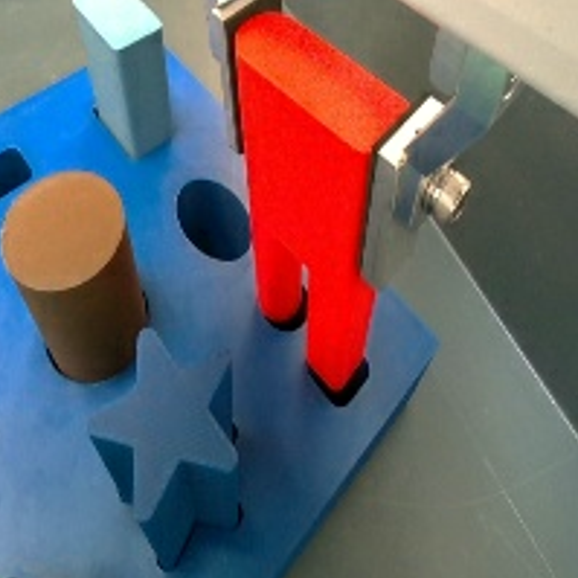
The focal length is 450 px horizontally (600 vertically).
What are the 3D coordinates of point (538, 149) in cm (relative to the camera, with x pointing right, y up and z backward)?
(13.7, 5.7, -24.4)

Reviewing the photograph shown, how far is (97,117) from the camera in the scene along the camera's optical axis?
0.819 ft

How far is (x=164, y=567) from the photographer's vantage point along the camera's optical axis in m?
0.154

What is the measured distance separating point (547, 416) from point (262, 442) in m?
0.170

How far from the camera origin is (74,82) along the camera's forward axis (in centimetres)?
26.0

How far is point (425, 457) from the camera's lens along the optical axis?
23.5 centimetres

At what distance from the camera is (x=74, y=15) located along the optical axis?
1.211 feet

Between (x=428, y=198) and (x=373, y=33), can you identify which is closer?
(x=428, y=198)

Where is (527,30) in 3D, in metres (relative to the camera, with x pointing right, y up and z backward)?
(0.034, 0.028, -0.064)

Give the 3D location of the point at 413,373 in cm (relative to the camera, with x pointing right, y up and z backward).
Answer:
(5.5, -2.8, -20.0)

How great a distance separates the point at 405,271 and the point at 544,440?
104 mm

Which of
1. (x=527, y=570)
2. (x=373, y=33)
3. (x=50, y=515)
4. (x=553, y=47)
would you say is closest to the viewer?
(x=553, y=47)

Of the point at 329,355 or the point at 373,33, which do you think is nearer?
the point at 329,355

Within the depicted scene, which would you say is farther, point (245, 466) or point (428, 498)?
point (428, 498)

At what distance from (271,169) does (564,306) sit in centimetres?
19.1

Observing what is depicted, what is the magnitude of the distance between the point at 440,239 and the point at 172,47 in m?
0.236

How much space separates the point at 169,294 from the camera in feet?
0.673

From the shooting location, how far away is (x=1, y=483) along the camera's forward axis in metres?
0.165

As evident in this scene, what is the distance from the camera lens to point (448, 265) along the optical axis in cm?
29.0

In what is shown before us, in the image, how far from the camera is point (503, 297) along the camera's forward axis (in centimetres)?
27.3

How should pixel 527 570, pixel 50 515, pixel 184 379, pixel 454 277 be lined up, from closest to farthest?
pixel 184 379 < pixel 50 515 < pixel 527 570 < pixel 454 277

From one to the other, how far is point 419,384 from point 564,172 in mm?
114
